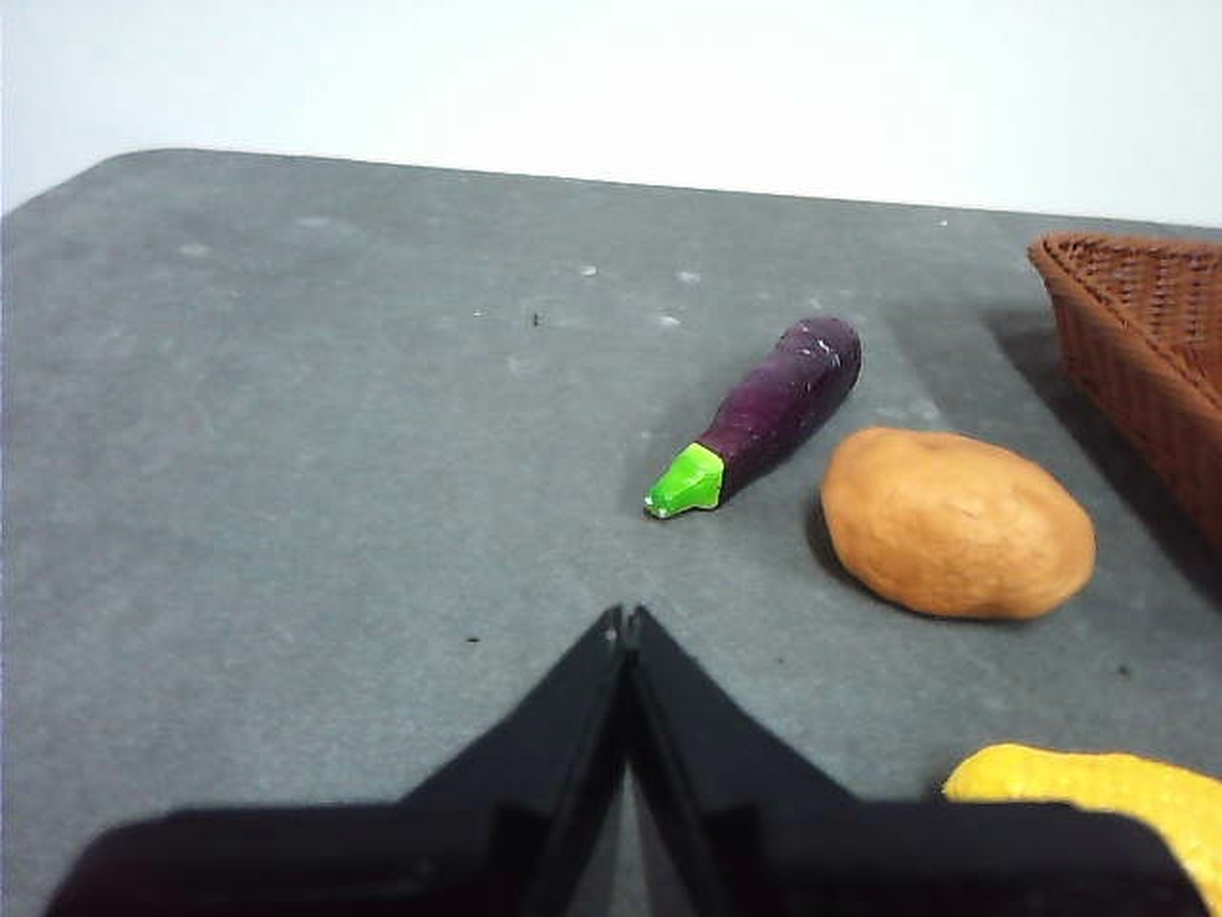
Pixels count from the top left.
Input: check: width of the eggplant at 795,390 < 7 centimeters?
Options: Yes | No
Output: Yes
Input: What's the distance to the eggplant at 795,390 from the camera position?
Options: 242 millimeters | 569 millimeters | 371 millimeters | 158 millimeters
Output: 371 millimeters
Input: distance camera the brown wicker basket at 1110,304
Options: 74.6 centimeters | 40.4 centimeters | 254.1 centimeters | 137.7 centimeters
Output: 40.4 centimeters
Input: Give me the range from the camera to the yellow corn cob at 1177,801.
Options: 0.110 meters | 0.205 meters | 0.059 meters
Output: 0.205 meters
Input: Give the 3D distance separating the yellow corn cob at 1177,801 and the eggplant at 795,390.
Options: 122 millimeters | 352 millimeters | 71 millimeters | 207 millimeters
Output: 207 millimeters
